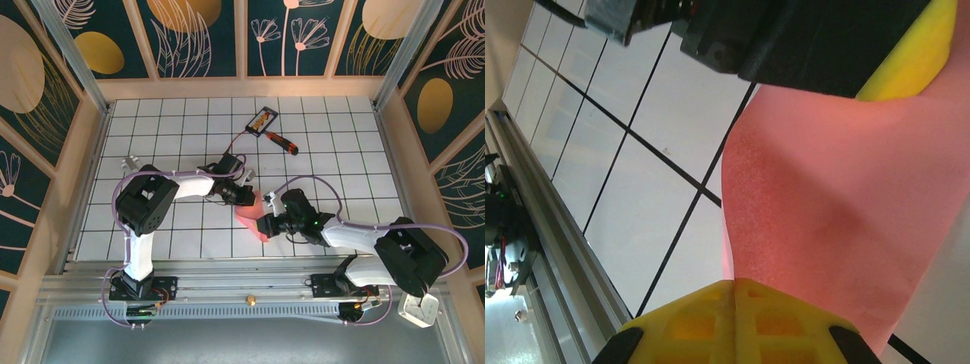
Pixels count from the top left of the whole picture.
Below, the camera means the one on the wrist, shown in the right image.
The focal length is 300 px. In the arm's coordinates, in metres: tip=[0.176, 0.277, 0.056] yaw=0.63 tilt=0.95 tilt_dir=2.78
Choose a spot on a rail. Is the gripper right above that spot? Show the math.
Rail: pixel (557, 242)
Where the gripper would land: (799, 288)
Offset right in the image ≈ -0.246 m
Offset up in the image ≈ 0.037 m
Image right, in the arm's axes = (cos(yaw), sin(yaw)) = (cos(0.63), sin(0.63)) = (0.808, 0.589)
Image up, in the arm's axes = (-sin(yaw), cos(yaw)) = (-0.589, 0.808)
Move = offset right × image right + offset up × image up = -0.246 × (0.808, 0.589) + 0.037 × (-0.589, 0.808) = (-0.221, -0.115) m
Goal = tip + move = (0.176, 0.277) + (-0.221, -0.115) = (-0.045, 0.162) m
Length of the move = √((-0.221)² + (-0.115)²) = 0.249 m
Lined up (within 0.02 m)? 0.249 ≥ 0.02, so no
